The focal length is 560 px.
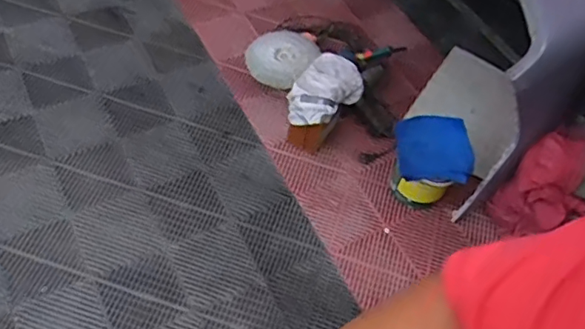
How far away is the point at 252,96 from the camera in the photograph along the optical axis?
6.338ft

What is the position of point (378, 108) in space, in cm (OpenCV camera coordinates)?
(30.4, -19.8, 200.0)

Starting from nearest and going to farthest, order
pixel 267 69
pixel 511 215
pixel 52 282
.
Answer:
pixel 52 282 < pixel 511 215 < pixel 267 69

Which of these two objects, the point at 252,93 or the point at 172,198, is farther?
the point at 252,93

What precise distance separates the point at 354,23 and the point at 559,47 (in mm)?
1060

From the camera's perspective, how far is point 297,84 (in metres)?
1.658

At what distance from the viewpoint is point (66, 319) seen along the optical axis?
140.7 centimetres

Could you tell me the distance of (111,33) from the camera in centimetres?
207.8

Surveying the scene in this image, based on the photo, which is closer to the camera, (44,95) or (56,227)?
(56,227)

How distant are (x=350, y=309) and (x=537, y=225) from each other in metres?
0.553

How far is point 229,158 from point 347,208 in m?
0.405

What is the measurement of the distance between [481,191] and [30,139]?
4.454 feet

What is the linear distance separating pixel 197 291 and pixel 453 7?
1.869 m

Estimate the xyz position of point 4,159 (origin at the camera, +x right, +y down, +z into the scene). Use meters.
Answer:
(-0.864, -0.014, 1.687)

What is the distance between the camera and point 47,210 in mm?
1571

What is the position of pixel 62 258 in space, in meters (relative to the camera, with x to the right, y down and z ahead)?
(-0.607, 0.247, 1.487)

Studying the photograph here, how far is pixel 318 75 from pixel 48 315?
0.973 metres

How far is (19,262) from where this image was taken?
1.473m

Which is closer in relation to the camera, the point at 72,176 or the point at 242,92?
the point at 72,176

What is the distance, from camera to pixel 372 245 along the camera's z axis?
161.6cm

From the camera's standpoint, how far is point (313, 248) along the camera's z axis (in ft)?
5.234

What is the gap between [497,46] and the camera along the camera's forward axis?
2.296 metres

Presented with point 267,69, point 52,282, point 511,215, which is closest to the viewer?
point 52,282
